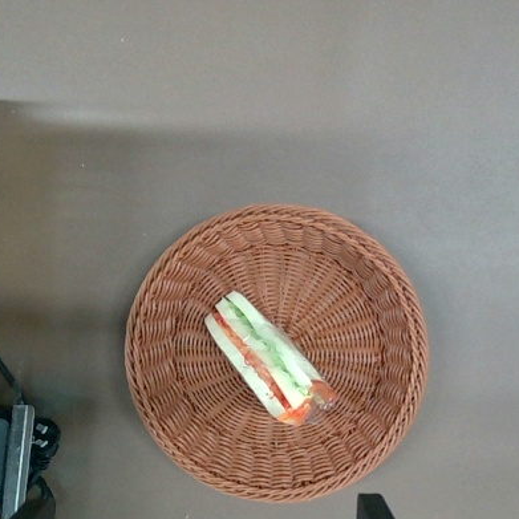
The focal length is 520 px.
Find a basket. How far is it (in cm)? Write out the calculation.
Position in the image: (174, 412)
Edge pixels: (125, 354), (428, 354)
Span in the image = 428 - 125 = 303 px
Real span ≈ 29.1 cm
Depth = focal length · real span / span in the image = 520 · 29.1 / 303 = 49.9 cm
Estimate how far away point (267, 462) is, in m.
0.54
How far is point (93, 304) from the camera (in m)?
0.55
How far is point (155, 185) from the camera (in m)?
0.53
